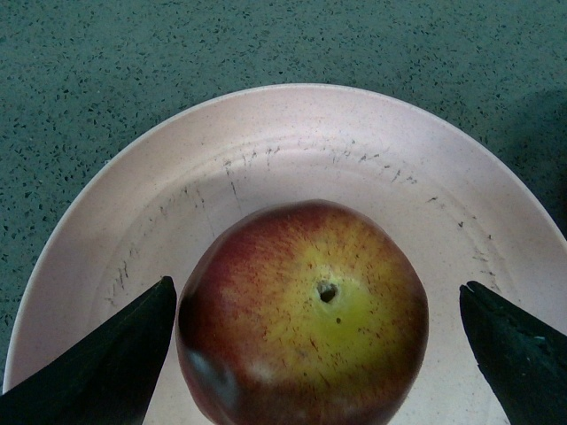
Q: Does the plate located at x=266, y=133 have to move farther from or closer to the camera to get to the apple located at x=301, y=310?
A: closer
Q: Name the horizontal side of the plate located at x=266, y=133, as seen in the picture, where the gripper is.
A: right
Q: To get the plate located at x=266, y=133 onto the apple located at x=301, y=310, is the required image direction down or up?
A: down
